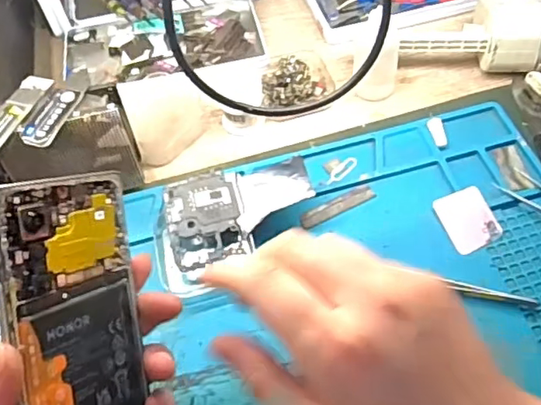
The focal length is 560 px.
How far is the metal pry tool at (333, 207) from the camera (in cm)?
40.4
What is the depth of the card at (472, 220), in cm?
38.7
